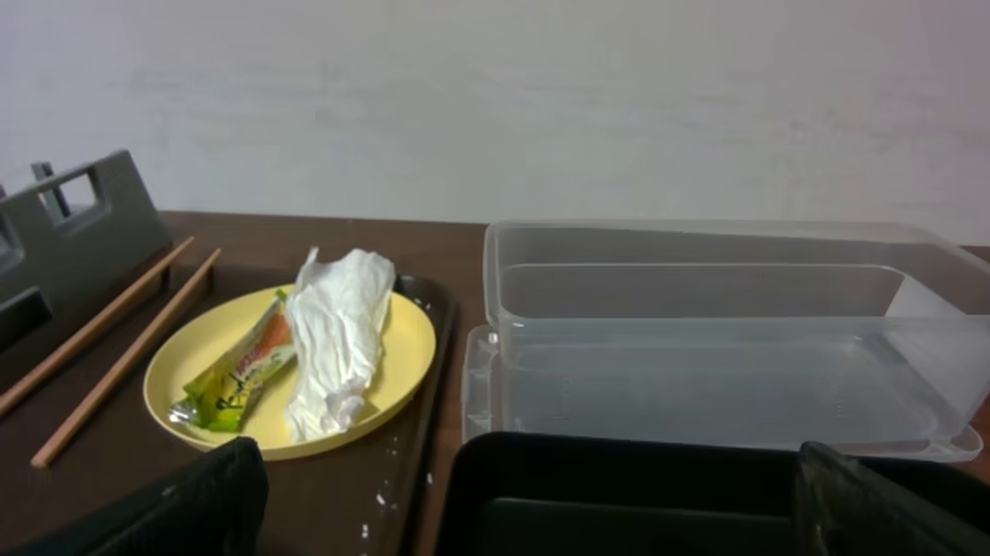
> If the gripper moves 40 cm in the direction it points, is it still short of the chopstick at (181, 302), or not? (yes/no)
no
> The chopstick at (181, 302) sideways from the fingers: how far? Roughly is fine.
28 cm to the left
> Where's the brown serving tray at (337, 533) relative to the claw, left or right?
left
> Find how much the brown serving tray is above or below the end effector axis, per the wrist camera. Roughly is fine.
15 cm down
> Advance the TCP 20 cm along its approach direction: would it remain short of the brown serving tray? (yes/no)
no
